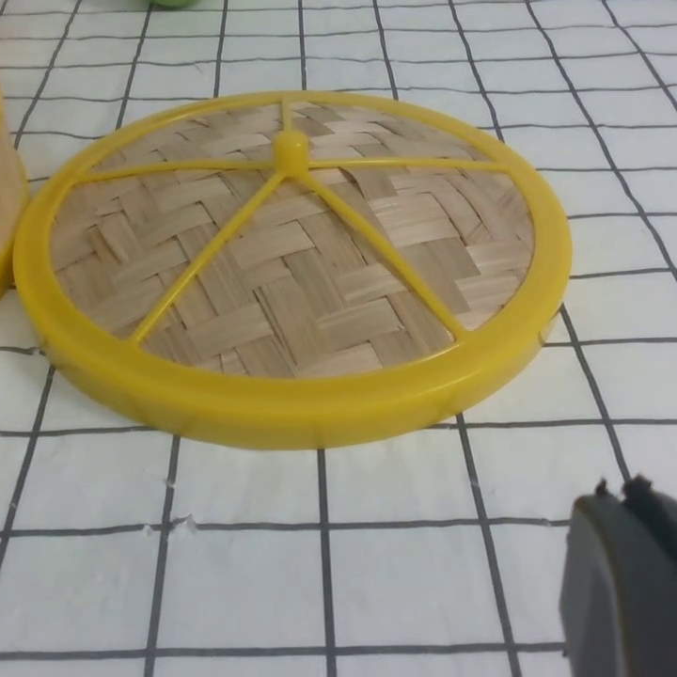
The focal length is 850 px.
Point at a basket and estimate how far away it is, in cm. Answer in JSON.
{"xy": [293, 252], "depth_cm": 32.0}
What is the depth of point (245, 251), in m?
0.322
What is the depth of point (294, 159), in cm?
35.0
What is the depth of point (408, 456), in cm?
28.2
